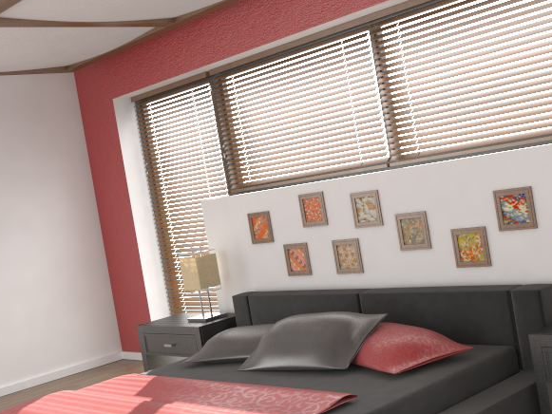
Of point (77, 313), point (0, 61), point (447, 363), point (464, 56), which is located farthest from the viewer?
point (77, 313)

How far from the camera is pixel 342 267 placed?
494 centimetres

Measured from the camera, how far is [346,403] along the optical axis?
11.2 feet

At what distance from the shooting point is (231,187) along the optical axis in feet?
19.7

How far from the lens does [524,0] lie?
4274 millimetres

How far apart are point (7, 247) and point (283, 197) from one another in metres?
2.44

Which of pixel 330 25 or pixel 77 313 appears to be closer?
pixel 330 25

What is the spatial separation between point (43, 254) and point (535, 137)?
3.94 m

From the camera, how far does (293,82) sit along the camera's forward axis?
5.39 m

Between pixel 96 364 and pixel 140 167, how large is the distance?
1.64 meters

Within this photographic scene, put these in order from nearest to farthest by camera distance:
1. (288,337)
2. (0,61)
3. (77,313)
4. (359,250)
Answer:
(288,337) → (359,250) → (0,61) → (77,313)

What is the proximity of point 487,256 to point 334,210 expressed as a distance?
1.02m

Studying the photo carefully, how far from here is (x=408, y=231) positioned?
15.0 feet

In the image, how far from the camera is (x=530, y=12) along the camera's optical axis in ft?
13.7

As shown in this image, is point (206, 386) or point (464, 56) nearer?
point (206, 386)

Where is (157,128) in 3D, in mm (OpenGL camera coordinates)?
(-936, 617, -6600)

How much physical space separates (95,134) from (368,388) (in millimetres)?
3962

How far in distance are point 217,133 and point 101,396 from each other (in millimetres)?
2492

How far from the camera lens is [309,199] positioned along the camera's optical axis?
5.05m

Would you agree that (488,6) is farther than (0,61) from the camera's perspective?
No

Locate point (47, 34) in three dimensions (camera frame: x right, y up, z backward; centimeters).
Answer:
(-139, 104, -504)

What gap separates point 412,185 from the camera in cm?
450

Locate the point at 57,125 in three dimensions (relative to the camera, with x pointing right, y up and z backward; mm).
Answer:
(-1776, 660, -6767)
